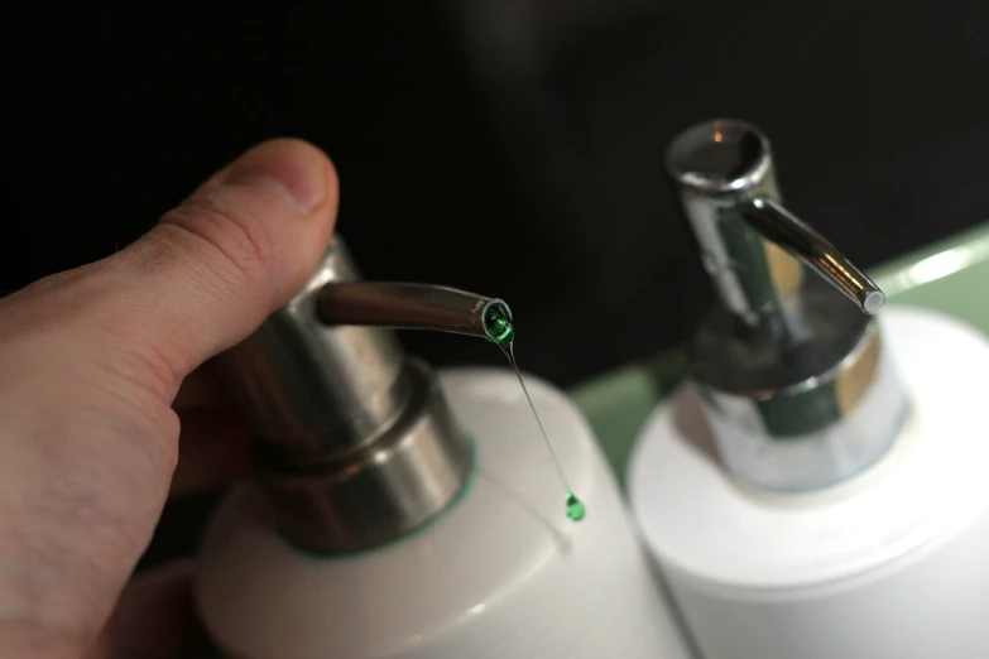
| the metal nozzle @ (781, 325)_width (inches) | 1.3 |
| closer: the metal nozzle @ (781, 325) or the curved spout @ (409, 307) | curved spout |
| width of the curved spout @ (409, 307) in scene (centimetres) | 0.6 |
